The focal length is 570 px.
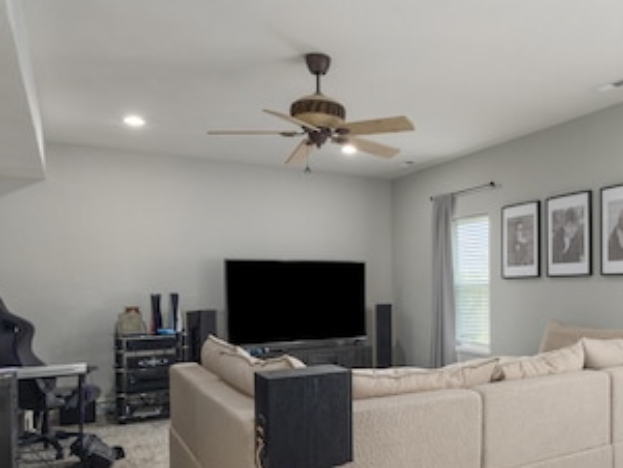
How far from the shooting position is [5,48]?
2.99m

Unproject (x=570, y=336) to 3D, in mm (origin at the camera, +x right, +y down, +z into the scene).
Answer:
(2031, 801, 4156)

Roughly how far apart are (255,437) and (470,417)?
97 cm

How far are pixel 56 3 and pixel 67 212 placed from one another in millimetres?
3304

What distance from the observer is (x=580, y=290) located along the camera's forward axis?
14.6 feet

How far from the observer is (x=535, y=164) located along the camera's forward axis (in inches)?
199

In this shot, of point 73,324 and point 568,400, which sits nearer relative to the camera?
point 568,400

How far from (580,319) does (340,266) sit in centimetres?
301

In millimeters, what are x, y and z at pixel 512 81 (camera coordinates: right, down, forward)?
(1391, -1048, 3866)

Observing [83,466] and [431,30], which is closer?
[431,30]

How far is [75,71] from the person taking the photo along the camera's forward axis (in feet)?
13.8

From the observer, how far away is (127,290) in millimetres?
6323

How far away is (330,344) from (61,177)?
3.08 metres

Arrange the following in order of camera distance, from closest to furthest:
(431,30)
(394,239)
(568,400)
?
(568,400) < (431,30) < (394,239)

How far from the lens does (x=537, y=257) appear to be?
4.94 m

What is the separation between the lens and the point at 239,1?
304 centimetres

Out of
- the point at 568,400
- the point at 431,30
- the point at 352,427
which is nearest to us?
the point at 352,427

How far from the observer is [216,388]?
2.83m

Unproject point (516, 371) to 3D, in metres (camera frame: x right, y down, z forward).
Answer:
(1.04, 0.70, 2.72)

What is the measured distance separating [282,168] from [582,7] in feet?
14.6

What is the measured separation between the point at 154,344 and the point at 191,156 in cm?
200

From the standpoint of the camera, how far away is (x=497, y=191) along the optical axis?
5.54 m

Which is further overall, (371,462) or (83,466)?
(83,466)
